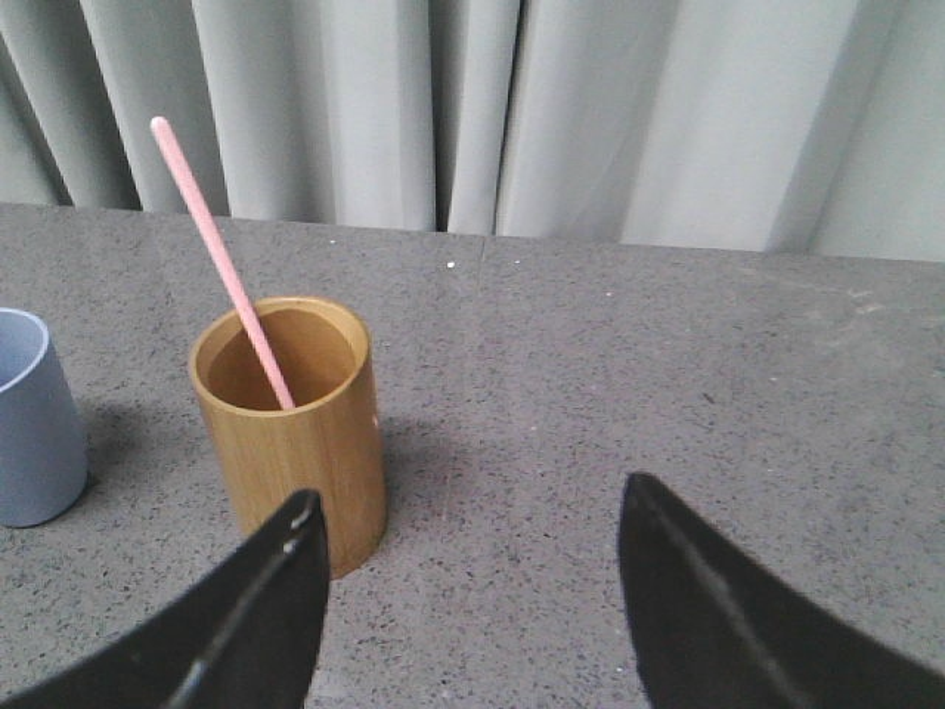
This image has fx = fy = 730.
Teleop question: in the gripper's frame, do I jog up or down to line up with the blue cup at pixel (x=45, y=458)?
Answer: down
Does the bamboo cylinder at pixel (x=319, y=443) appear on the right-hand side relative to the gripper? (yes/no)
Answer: No
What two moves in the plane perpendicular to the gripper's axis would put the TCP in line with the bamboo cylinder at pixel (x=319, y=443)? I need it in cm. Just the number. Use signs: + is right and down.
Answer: (-6.8, 8.1)
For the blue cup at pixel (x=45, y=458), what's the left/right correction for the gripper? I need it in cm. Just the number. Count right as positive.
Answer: -22.1
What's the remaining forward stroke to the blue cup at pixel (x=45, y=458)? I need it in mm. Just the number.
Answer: 230
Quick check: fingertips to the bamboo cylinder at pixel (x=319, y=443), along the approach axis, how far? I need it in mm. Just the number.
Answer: 178
